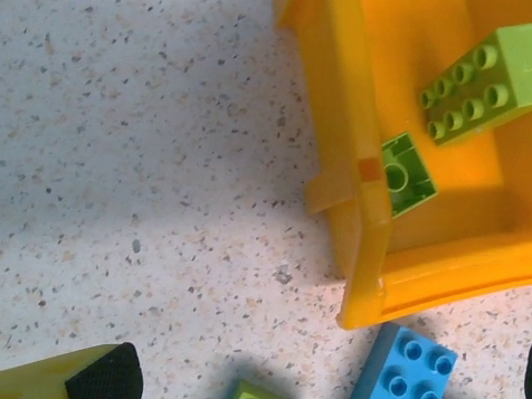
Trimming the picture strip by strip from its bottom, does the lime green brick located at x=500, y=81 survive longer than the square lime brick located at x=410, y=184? yes
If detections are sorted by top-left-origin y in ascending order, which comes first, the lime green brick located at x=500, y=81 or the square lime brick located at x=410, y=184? the lime green brick
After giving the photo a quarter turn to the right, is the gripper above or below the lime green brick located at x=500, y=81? above
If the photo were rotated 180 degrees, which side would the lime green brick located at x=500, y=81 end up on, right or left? left
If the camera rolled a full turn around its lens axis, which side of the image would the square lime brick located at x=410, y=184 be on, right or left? right
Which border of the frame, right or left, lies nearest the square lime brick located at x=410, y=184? right
